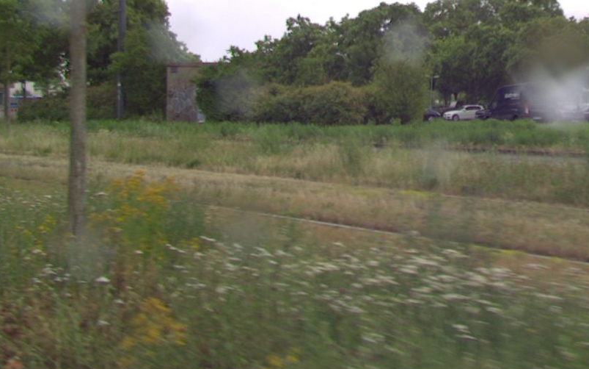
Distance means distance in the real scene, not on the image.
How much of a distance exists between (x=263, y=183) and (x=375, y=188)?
2230 millimetres

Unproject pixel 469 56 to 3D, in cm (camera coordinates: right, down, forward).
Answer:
(1685, -1187, 6898)

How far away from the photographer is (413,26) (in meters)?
47.5

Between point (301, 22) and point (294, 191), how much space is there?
5939cm

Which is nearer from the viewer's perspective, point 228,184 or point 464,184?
point 464,184

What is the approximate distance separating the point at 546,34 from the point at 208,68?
29701mm

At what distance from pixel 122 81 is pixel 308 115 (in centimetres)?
1413

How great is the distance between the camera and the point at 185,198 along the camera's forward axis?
12302 millimetres

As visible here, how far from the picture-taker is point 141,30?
1694 inches

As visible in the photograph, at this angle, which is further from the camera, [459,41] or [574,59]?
[459,41]

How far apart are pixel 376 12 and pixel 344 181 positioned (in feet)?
111

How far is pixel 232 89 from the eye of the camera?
3767cm

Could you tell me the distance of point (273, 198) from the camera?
1142 centimetres

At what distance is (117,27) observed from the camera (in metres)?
48.0

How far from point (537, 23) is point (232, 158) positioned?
140ft

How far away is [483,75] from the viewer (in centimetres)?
7349

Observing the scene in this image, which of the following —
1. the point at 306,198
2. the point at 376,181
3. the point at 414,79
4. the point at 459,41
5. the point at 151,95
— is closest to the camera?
the point at 306,198

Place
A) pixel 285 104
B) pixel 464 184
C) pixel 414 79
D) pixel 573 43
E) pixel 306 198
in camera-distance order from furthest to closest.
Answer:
pixel 573 43 → pixel 285 104 → pixel 414 79 → pixel 464 184 → pixel 306 198

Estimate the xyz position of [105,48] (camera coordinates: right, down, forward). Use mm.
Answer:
(-12067, -8696, 50140)

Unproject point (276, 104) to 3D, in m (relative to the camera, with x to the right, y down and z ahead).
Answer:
(-0.75, -3.65, 34.99)

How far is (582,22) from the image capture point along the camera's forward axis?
52981 mm

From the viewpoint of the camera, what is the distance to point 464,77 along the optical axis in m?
76.1

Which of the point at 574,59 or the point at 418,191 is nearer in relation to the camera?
the point at 418,191
